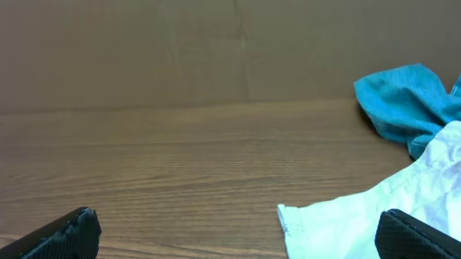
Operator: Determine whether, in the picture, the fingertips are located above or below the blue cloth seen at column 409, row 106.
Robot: Below
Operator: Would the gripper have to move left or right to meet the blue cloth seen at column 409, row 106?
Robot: Right
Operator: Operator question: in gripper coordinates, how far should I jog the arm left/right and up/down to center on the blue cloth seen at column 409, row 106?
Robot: Right by 25 cm / down by 10 cm
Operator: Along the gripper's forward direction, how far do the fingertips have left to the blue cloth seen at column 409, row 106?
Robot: 34 cm
